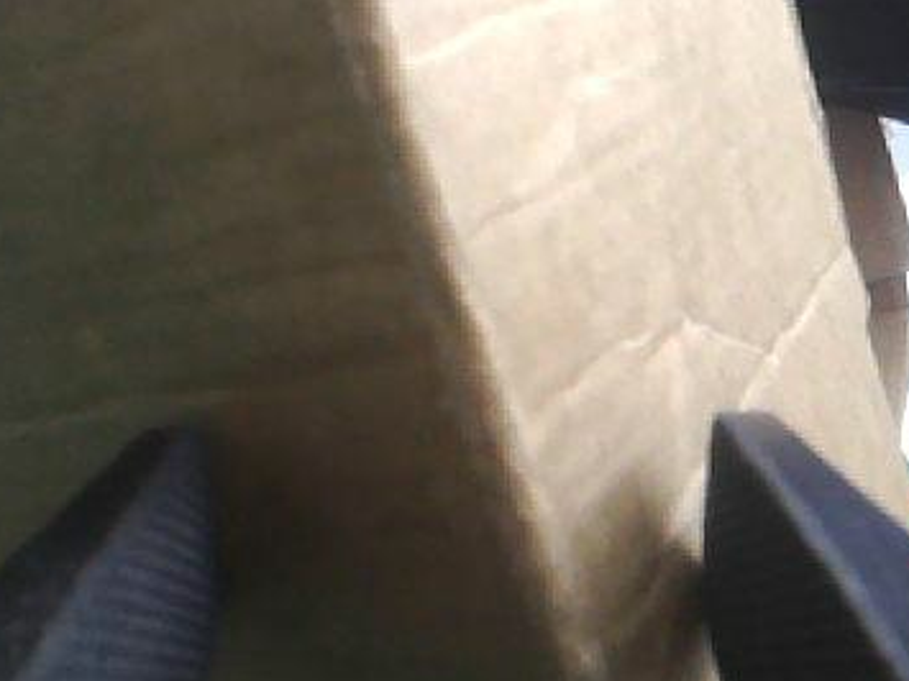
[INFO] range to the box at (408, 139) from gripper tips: 4.0 centimeters
